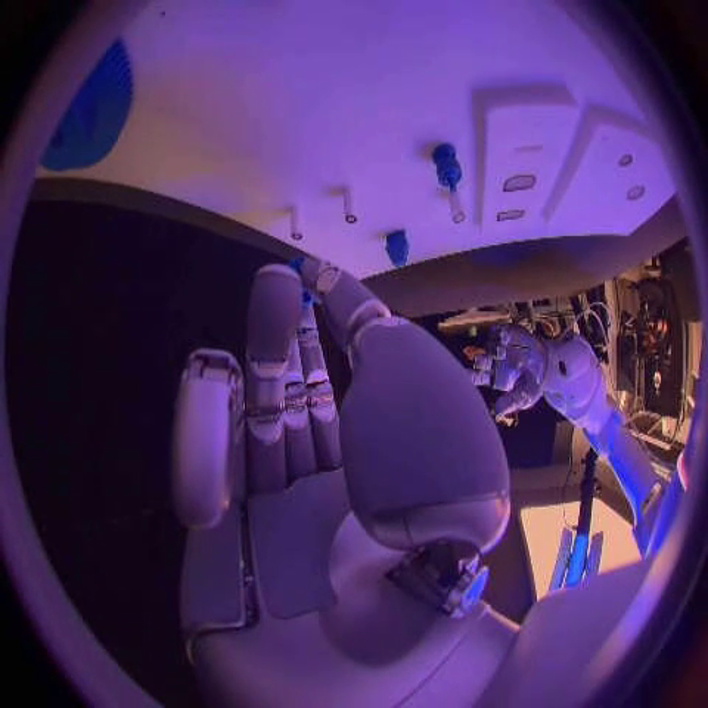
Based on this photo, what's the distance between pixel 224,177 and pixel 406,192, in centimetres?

The distance is about 11.6cm.

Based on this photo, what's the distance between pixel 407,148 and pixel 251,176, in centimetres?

The distance is about 8.9cm.

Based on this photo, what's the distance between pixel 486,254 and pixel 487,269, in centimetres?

The distance is about 5.4cm.

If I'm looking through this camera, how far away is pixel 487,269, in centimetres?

I'd estimate 24.4cm.

